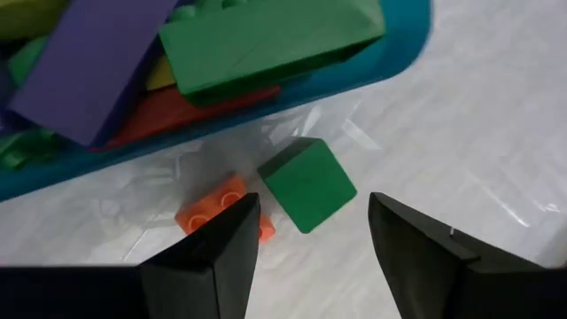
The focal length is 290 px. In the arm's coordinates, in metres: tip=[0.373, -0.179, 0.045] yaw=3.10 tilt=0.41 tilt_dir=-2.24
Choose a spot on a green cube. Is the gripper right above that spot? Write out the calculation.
Green cube: pixel (307, 185)
Going straight down, the gripper lands at: (296, 201)
Gap right in the picture ≈ 0.006 m
Gap up in the picture ≈ 0.007 m
Picture right, in the arm's axes = (cos(yaw), sin(yaw)) = (cos(3.10), sin(3.10)) = (-0.999, 0.042)
Picture up, in the arm's axes = (-sin(yaw), cos(yaw)) = (-0.042, -0.999)
Move = gap right * picture right + gap up * picture up = 0.006 * (-0.999, 0.042) + 0.007 * (-0.042, -0.999) = (-0.006, -0.007) m
Goal = tip + move = (0.373, -0.179) + (-0.006, -0.007) = (0.367, -0.186) m
Distance to move = sqrt((-0.006)^2 + (-0.007)^2) = 0.009 m
Lined up (within 0.02 m)? 0.009 < 0.02, so yes
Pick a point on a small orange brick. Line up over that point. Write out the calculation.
Small orange brick: pixel (215, 201)
Going straight down, the gripper lands at: (296, 201)
Gap right in the picture ≈ -0.034 m
Gap up in the picture ≈ -0.001 m
Picture right, in the arm's axes = (cos(yaw), sin(yaw)) = (cos(3.10), sin(3.10)) = (-0.999, 0.042)
Picture up, in the arm's axes = (-sin(yaw), cos(yaw)) = (-0.042, -0.999)
Move = gap right * picture right + gap up * picture up = -0.034 * (-0.999, 0.042) + (-0.001) * (-0.042, -0.999) = (0.034, 0.000) m
Goal = tip + move = (0.373, -0.179) + (0.034, 0.000) = (0.407, -0.179) m
Distance to move = sqrt(0.034^2 + 0.000^2) = 0.034 m
Lined up to begin with (within 0.02 m)? 0.034 >= 0.02, so no
